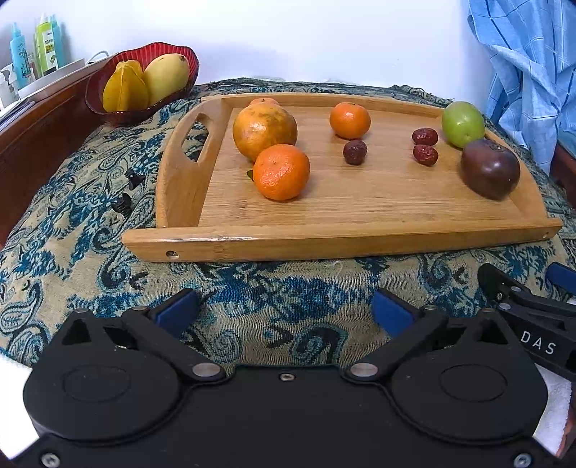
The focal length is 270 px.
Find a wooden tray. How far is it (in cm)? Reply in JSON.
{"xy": [360, 216], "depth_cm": 18.4}
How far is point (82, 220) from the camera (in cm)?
19.6
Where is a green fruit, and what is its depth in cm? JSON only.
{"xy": [463, 124], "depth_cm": 24.2}
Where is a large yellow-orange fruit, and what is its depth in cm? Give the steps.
Location: (265, 130)
Edges: (233, 140), (291, 114)
Size in the image = sqrt((291 - 233)^2 + (140 - 114)^2) = 64 px
Physical size ≈ 5.0 cm
Depth = focal length * physical size / size in the image = 270 * 5.0 / 64 = 21.1 cm
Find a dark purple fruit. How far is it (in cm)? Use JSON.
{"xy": [490, 168], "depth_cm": 18.4}
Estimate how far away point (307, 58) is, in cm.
54.2
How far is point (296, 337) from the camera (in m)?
0.135
